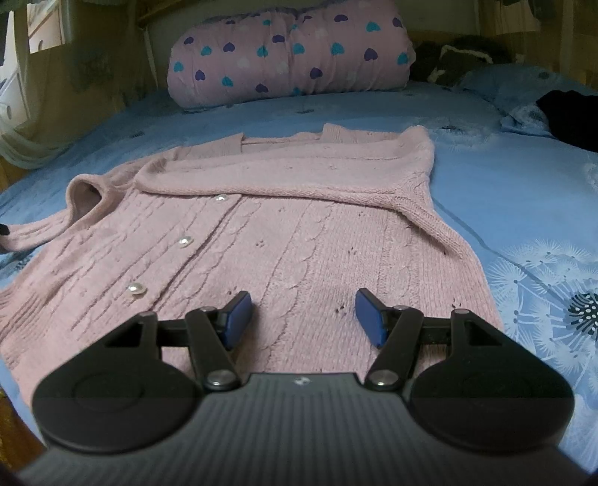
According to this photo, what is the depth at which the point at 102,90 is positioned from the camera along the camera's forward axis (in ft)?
3.35

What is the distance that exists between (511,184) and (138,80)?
179.6cm

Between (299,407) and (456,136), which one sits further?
(456,136)

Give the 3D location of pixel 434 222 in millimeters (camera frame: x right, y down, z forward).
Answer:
(92, -7, 181)

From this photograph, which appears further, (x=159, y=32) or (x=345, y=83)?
(x=159, y=32)

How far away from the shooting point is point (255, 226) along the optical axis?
23.6 centimetres

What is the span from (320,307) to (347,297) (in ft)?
0.06

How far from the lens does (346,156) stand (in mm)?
345

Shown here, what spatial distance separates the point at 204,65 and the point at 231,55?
107 mm

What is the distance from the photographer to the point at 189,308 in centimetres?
16.3

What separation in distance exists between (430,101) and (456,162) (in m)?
0.46

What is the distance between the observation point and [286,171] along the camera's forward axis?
1.045 feet

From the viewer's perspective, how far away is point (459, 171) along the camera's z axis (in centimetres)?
28.5

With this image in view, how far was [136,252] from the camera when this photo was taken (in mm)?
224

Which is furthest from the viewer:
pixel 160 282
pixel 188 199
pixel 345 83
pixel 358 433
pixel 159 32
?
pixel 159 32

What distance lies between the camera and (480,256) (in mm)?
172

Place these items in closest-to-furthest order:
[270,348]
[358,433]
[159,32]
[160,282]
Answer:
[358,433], [270,348], [160,282], [159,32]

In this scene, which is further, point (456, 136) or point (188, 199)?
point (456, 136)

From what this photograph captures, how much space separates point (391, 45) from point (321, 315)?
85.2cm

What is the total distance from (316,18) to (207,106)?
510 millimetres

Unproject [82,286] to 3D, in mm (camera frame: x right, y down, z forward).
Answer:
(-199, 48, 188)

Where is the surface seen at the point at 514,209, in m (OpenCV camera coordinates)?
(0.203, -0.023, 0.211)

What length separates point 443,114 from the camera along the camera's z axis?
1.675 ft
